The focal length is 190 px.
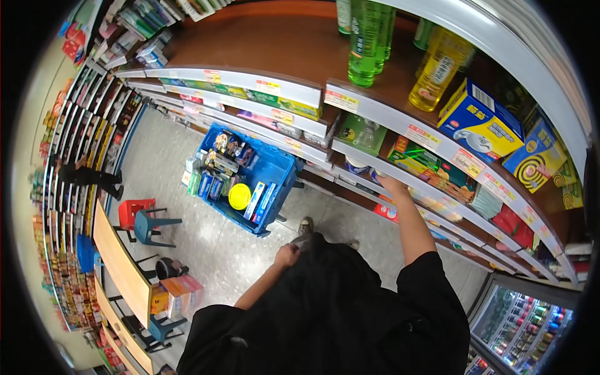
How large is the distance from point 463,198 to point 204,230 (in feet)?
6.962

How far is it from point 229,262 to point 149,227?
969mm

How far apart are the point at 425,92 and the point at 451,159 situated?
132 millimetres

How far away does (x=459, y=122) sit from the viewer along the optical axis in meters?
0.206

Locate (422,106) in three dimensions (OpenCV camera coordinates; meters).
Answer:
(0.197, -0.144, 0.262)

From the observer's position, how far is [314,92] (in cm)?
33.0

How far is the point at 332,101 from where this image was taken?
0.321m

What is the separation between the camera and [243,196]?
0.992 m

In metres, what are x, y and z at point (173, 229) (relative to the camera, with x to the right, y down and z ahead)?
(-1.646, 0.476, 1.916)

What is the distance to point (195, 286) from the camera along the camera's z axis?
5.547 feet

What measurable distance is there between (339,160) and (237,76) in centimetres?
54.7

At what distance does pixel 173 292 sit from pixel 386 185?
78.58 inches

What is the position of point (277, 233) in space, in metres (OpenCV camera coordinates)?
(-0.255, 0.367, 1.629)

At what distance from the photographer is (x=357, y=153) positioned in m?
0.530

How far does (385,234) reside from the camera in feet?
4.976

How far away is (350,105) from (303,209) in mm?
1365

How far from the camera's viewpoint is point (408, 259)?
1.348 feet

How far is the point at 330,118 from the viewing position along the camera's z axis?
47.1 centimetres
